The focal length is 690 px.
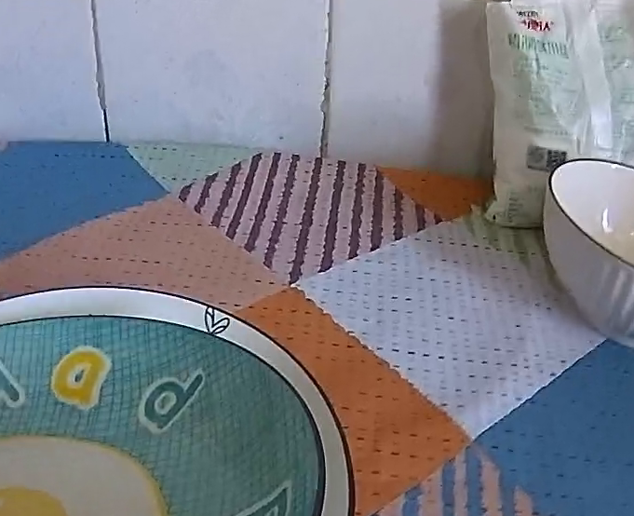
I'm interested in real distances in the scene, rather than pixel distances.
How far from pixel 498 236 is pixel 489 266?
41 millimetres

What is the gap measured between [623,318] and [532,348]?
4.8 cm

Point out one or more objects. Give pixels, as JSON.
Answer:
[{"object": "white plate", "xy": [313, 386]}]

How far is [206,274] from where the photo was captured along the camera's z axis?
0.35m

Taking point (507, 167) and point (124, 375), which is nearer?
point (124, 375)

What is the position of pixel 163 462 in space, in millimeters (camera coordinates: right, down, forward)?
(-44, 59, 192)

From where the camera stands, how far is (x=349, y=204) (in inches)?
16.70

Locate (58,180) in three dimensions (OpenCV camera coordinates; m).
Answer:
(-0.166, -0.056, 0.434)

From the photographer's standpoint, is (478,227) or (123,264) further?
(478,227)

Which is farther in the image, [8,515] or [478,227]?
[478,227]

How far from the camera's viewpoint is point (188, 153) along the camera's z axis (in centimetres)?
45.9

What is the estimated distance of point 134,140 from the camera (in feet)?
1.57

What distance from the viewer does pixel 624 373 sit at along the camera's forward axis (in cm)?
31.3

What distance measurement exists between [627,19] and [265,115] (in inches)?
9.73

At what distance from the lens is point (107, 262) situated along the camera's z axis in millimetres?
359

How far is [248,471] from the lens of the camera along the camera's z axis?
0.17 metres

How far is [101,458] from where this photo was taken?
0.651 ft

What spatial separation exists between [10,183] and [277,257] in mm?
198
